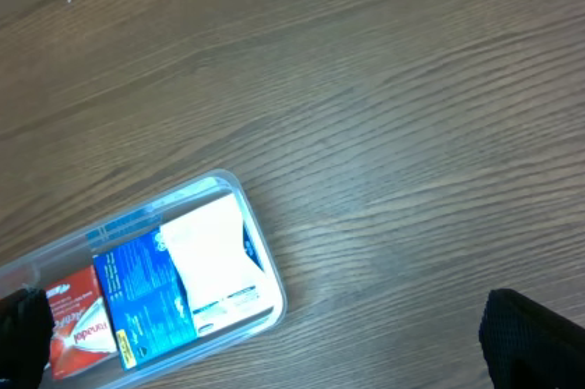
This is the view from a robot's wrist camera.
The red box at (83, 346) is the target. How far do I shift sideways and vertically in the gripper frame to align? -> Left by 17.2 centimeters and down by 28.3 centimeters.
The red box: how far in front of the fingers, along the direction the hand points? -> Around 24.3 centimeters.
